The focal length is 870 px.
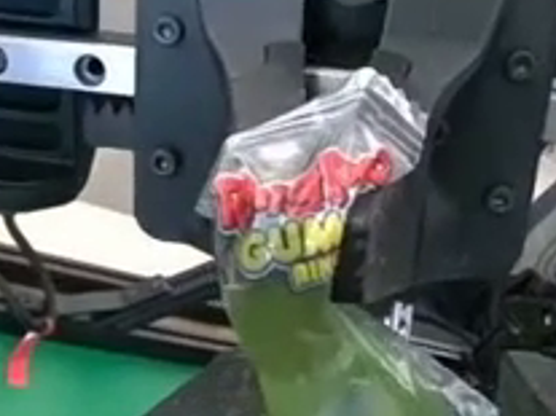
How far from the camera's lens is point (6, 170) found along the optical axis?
0.188m

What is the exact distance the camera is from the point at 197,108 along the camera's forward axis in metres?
0.159

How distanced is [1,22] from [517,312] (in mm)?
757

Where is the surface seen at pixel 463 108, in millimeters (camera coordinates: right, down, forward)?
(33, -18, 154)

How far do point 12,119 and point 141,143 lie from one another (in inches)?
1.59

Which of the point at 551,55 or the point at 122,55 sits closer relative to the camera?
the point at 551,55

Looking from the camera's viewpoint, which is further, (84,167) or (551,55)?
(84,167)

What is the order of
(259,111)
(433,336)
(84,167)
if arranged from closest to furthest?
(259,111) < (84,167) < (433,336)

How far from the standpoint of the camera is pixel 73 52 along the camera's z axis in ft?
0.565

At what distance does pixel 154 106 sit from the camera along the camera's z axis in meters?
0.161

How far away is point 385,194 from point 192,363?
59.3cm

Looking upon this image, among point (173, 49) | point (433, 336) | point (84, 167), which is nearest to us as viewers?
point (173, 49)

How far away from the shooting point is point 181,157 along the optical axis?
0.534ft

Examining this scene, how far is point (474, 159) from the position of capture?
0.157 meters

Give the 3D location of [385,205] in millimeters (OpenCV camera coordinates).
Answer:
(13, 0, 102)

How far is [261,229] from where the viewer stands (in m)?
0.095

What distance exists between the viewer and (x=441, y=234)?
0.158 meters

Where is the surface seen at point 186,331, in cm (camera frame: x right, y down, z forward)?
(-7.0, 9.6, 67.5)

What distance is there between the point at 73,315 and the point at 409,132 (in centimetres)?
53.0

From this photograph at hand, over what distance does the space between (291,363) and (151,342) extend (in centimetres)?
55.8

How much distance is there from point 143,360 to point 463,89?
0.529 m

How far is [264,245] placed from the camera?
0.313 ft

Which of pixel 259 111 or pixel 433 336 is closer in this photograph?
pixel 259 111
